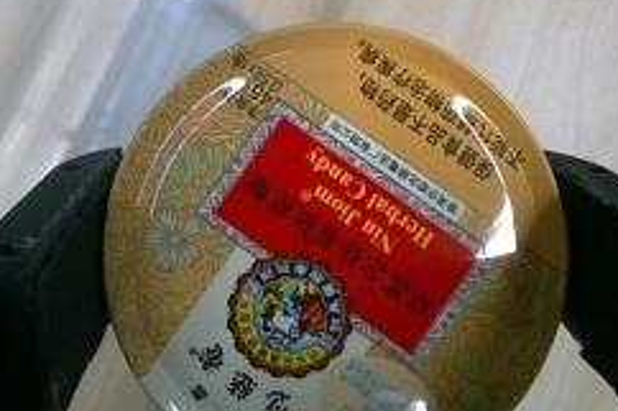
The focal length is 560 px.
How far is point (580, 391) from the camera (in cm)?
21.9
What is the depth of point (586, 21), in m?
0.247
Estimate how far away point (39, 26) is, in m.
0.243
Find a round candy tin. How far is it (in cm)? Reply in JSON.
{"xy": [338, 225], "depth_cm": 7.9}
